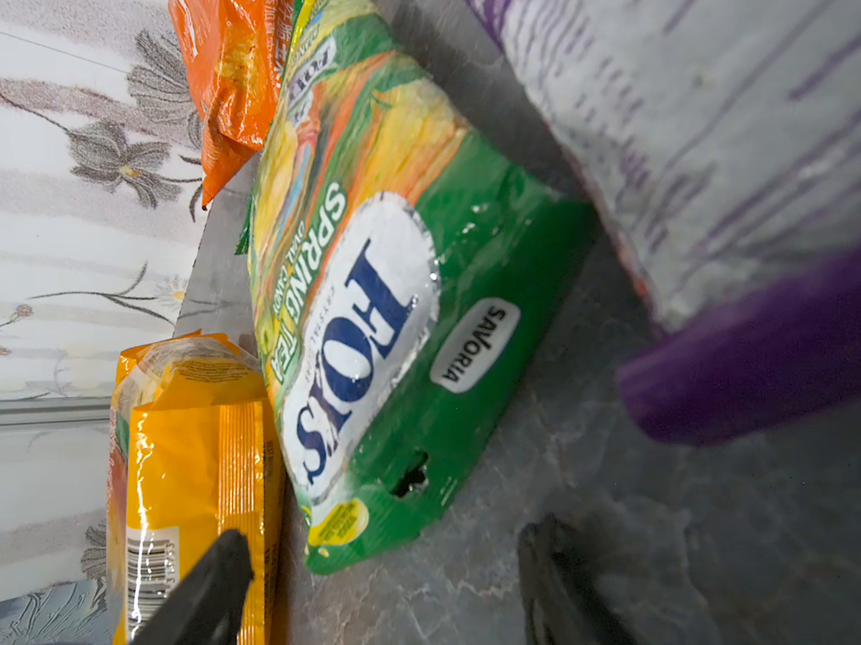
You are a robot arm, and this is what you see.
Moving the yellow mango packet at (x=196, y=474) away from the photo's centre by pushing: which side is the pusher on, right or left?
Right.
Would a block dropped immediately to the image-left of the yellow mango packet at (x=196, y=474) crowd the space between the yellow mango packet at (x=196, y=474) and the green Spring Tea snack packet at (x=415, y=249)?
No.
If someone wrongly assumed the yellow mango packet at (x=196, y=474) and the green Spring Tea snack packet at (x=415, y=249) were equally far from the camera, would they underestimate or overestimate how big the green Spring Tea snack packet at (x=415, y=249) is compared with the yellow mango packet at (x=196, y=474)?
Overestimate.
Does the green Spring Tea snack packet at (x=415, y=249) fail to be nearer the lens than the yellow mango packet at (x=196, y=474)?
No.
